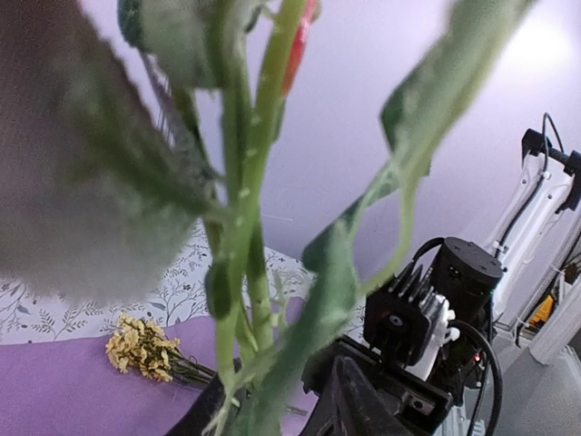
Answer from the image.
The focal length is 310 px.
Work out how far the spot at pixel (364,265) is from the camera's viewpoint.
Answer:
72.3 centimeters
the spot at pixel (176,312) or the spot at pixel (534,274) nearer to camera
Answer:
the spot at pixel (176,312)
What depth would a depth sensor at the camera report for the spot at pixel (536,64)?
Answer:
43.8 centimeters
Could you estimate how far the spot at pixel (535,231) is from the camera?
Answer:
25.7 centimeters
